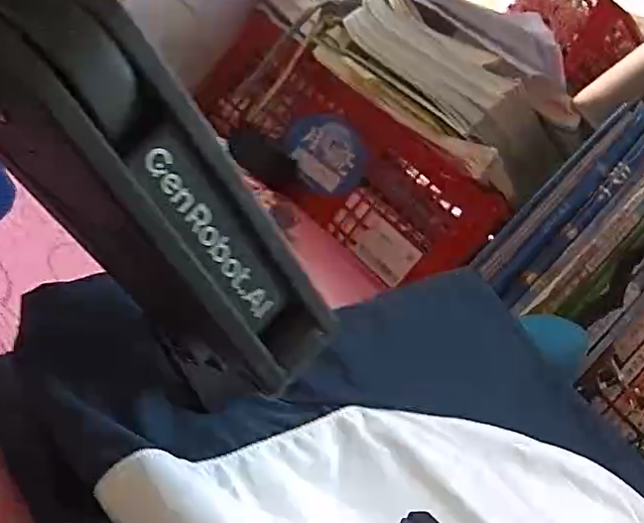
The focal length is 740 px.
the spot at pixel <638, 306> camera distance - 61.3 cm
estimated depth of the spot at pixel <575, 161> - 62.3 cm
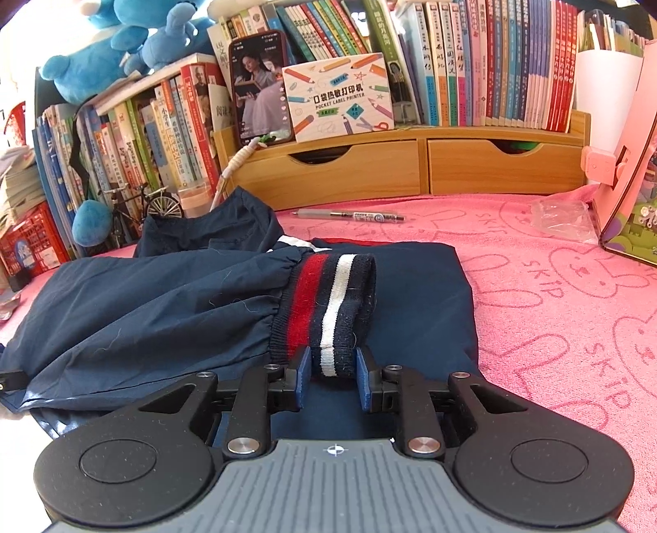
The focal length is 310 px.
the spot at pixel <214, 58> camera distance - 32.3 cm
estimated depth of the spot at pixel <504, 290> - 20.4 cm
